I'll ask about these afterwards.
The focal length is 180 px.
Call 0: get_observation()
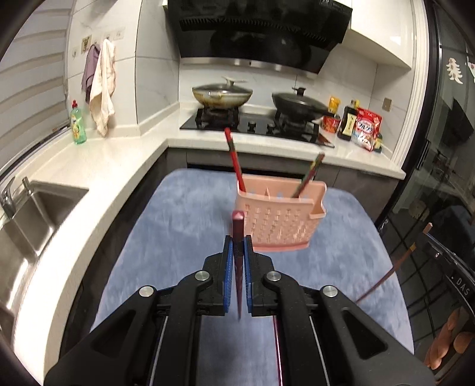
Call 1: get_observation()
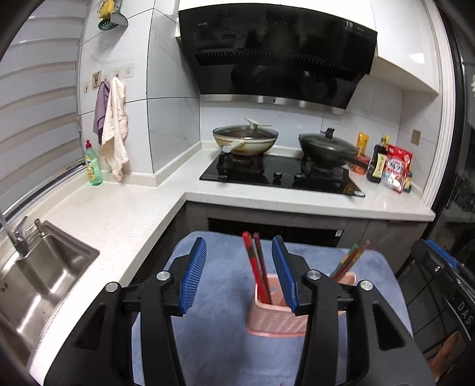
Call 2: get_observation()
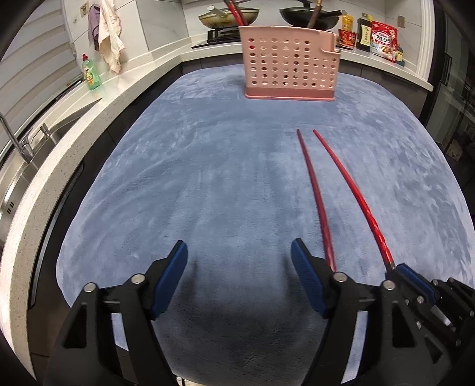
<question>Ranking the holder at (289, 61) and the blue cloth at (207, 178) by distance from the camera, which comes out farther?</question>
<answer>The more distant is the holder.</answer>
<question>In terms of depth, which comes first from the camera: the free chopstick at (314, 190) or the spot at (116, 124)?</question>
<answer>The free chopstick at (314, 190) is in front.</answer>
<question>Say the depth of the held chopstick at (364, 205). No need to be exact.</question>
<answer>Approximately 16 cm.</answer>
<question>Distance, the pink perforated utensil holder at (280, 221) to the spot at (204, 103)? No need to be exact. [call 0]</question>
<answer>Approximately 75 cm.</answer>
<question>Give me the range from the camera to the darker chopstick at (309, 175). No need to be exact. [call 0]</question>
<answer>I'd say 34 cm.</answer>
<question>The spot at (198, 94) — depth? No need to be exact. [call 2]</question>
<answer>Around 36 cm.</answer>
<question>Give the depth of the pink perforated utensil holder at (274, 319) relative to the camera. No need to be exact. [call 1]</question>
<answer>25 cm.</answer>
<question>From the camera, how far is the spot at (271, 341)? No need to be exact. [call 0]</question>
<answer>About 23 cm from the camera.</answer>
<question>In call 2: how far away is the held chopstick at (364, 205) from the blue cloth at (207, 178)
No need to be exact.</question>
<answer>Roughly 18 cm.</answer>
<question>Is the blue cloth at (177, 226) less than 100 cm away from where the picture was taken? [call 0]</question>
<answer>Yes.</answer>
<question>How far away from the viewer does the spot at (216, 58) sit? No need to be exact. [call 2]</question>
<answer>Maybe 60 cm.</answer>
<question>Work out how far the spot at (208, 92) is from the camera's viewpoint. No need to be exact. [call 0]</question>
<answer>Close to 75 cm.</answer>
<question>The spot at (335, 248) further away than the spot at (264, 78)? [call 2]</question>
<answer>No.</answer>
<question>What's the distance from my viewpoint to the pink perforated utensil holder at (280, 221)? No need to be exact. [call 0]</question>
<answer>The camera is 33 cm from the pink perforated utensil holder at (280, 221).</answer>
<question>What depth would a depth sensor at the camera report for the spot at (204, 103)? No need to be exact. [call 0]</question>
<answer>Roughly 83 cm.</answer>
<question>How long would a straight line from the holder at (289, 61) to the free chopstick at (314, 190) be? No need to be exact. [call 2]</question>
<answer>Around 23 cm, point to point.</answer>
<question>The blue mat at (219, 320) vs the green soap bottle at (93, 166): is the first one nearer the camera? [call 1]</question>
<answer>Yes.</answer>
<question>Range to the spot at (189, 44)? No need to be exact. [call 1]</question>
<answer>That's 62 cm.</answer>
